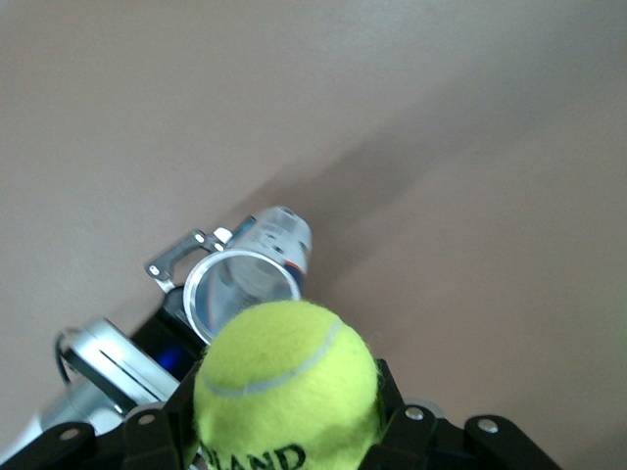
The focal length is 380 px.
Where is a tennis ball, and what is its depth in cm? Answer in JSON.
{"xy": [288, 376], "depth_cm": 10.9}
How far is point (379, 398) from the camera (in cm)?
12.6
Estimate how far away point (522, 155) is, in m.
0.434
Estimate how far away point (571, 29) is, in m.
0.397
